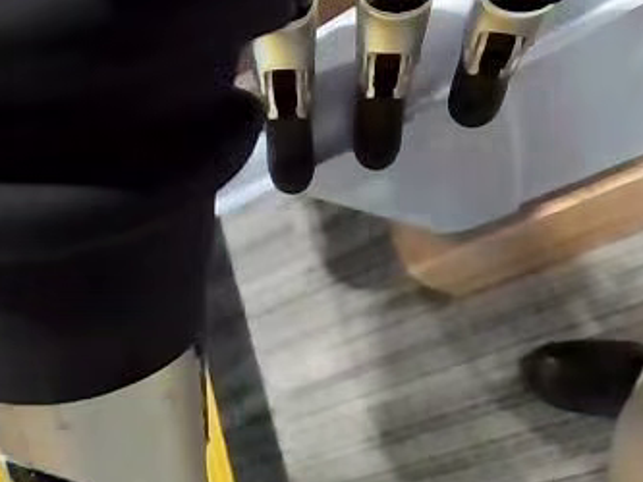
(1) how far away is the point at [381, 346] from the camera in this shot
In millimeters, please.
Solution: 646 millimeters
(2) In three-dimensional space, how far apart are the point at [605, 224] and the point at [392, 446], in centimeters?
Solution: 30.3 centimeters
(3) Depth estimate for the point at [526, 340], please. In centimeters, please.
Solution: 59.1 centimeters
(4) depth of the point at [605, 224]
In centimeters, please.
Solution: 52.7 centimeters
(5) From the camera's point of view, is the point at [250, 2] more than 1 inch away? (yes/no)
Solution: yes
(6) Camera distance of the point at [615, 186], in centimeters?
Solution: 46.2 centimeters
